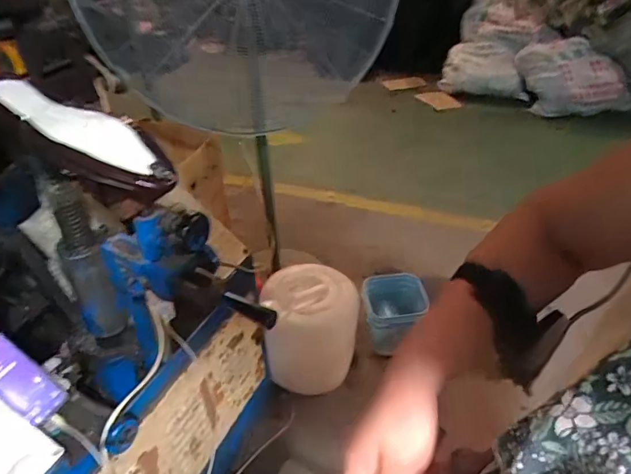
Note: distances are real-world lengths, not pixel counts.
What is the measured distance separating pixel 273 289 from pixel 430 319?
1.019m

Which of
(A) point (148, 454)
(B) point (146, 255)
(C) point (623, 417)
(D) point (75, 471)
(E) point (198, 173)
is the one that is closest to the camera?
(C) point (623, 417)

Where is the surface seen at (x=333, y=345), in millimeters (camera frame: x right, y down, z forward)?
(55, 335, 1396)

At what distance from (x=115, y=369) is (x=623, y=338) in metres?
0.840

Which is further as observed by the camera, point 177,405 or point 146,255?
point 177,405

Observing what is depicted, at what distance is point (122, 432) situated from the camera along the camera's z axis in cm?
70.8

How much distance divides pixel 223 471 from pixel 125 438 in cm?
62.7

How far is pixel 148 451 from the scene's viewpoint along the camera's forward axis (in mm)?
838

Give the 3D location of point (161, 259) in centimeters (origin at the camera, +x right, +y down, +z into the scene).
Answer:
(-21.0, 3.1, 61.2)

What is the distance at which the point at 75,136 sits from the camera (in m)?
0.484

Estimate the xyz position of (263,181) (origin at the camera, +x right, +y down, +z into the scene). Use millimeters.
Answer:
(-176, -187, 1518)

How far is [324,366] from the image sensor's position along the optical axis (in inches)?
55.48

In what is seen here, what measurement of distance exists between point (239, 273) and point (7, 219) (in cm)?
46.3

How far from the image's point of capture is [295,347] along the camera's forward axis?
52.60 inches

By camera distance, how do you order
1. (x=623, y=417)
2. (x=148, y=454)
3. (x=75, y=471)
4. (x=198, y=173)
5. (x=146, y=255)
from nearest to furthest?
(x=623, y=417) → (x=146, y=255) → (x=75, y=471) → (x=148, y=454) → (x=198, y=173)

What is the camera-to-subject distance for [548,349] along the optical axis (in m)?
0.385

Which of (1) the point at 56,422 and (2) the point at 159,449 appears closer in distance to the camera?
(1) the point at 56,422

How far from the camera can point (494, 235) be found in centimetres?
42.2

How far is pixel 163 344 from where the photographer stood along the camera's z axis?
88.3 centimetres

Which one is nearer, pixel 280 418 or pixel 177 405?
pixel 177 405

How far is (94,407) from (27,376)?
12.0 cm

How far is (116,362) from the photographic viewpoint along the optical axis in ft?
2.806

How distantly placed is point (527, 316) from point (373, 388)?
48.72 inches
